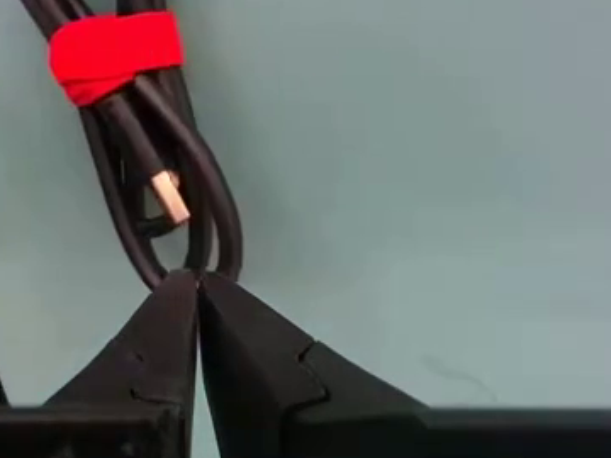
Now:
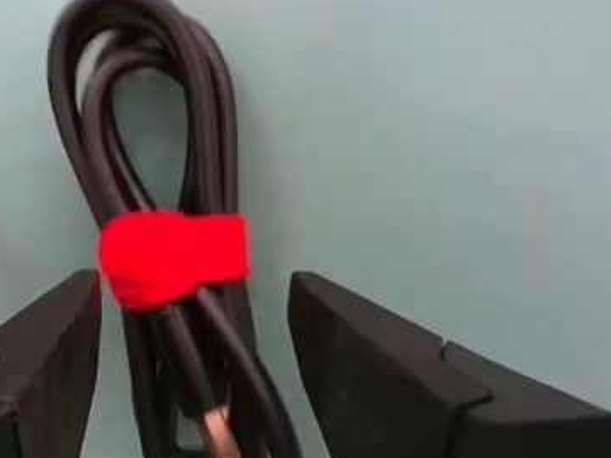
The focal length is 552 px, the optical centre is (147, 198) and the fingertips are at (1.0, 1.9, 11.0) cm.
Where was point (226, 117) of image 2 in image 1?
out of view
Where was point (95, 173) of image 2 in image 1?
out of view
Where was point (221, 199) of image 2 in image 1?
out of view
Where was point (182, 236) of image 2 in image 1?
[117, 35]
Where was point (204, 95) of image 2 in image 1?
out of view
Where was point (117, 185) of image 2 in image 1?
out of view
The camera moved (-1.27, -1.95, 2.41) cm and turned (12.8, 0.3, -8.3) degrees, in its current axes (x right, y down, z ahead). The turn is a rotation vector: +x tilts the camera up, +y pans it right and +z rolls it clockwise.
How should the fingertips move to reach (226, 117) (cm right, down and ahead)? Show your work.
Same point in image 1: out of view, so can't triangulate
Depth ≈ 12.9 cm
Right of the camera = (x - centre x) · depth / focal length = (226 - 147) · 12.9 / 552 = 1.8 cm
Down from the camera = (y - centre y) · depth / focal length = (117 - 198) · 12.9 / 552 = -1.9 cm
Offset = (right, down, depth) - fingertips = (1.8, -1.9, 12.9) - (1.0, 1.9, 11.0) = (0.8, -3.8, 1.9) cm
Would the fingertips close on that exact spot? no
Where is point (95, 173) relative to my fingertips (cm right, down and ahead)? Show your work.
Same point in image 1: out of view, so can't triangulate
Depth ≈ 13.2 cm
Right of the camera = (x - centre x) · depth / focal length = (95 - 147) · 13.2 / 552 = -1.2 cm
Down from the camera = (y - centre y) · depth / focal length = (173 - 198) · 13.2 / 552 = -0.6 cm
Offset = (right, down, depth) - fingertips = (-1.2, -0.6, 13.2) - (1.0, 1.9, 11.0) = (-2.2, -2.5, 2.2) cm
Would the fingertips close on that exact spot? no
